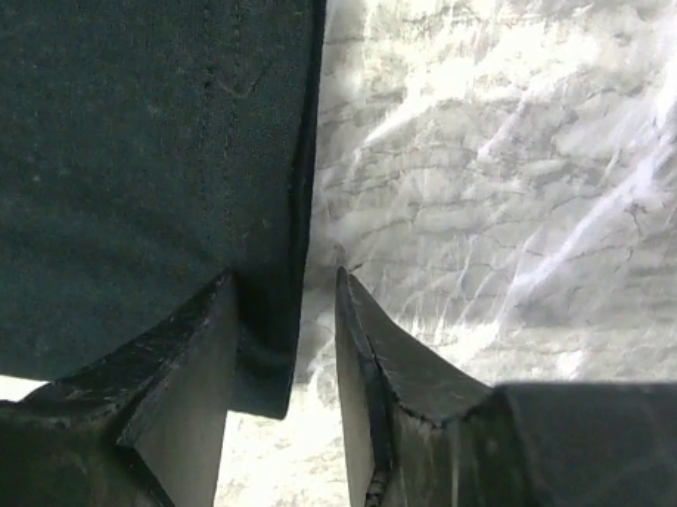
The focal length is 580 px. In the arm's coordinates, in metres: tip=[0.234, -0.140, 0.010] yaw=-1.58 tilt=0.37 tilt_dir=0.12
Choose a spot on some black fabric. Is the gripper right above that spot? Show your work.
Black fabric: pixel (73, 50)
Spot straight below the gripper: (284, 285)
Gap right in the image ~ -0.044 m
Gap up in the image ~ 0.060 m
Image right, in the arm's axes = (cos(yaw), sin(yaw)) = (cos(-1.58), sin(-1.58)) = (-0.009, -1.000)
Image up, in the arm's axes = (-sin(yaw), cos(yaw)) = (1.000, -0.009)
Move = gap right * image right + gap up * image up = -0.044 * (-0.009, -1.000) + 0.060 * (1.000, -0.009) = (0.060, 0.043) m
Target = tip + move = (0.234, -0.140) + (0.060, 0.043) = (0.294, -0.097) m
Distance to move = sqrt(0.060**2 + 0.043**2) = 0.074 m
Lined up (within 0.02 m)? 0.074 >= 0.02, so no
